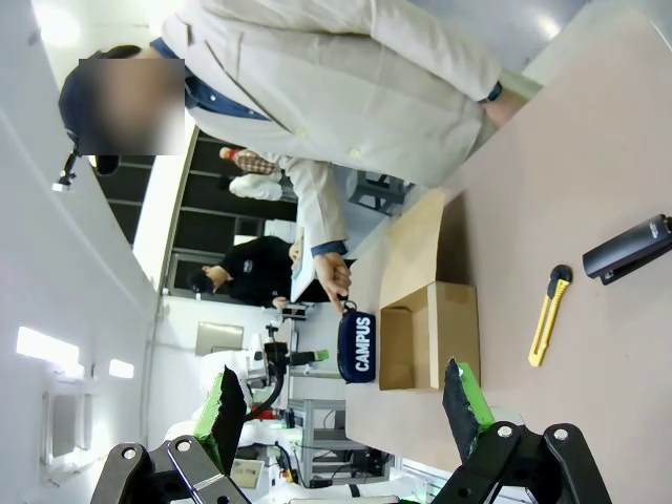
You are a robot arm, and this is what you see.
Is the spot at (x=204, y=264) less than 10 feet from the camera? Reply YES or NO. NO.
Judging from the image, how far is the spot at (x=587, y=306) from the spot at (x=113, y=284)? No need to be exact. 14 feet.
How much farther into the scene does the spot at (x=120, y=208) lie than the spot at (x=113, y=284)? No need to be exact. 7 feet.
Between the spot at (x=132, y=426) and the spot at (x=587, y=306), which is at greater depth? The spot at (x=132, y=426).
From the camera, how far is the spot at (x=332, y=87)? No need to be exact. 2 feet.
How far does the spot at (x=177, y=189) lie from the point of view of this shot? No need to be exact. 21 feet.
